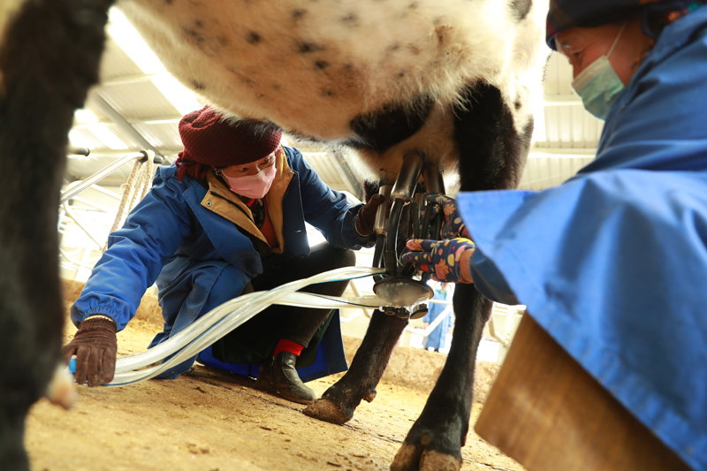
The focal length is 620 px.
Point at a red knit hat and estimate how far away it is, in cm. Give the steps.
Location: (221, 142)
Endpoints: (184, 146), (281, 136)
Span in the image = √((281 − 184)² + (146 − 136)²) = 98 px
True span ≈ 26.4 cm
Depth = focal length × true span ÷ span in the image = 620 × 26.4 ÷ 98 = 167.0 cm
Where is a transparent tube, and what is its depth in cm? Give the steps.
Location: (218, 326)
Endpoints: (107, 384), (383, 270)
Span in the image = √((383 − 107)² + (384 − 270)²) = 299 px
True span ≈ 62.6 cm
Depth = focal length × true span ÷ span in the image = 620 × 62.6 ÷ 299 = 129.8 cm
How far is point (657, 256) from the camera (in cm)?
75.9
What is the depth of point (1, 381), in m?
0.707
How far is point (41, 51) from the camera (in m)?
0.760
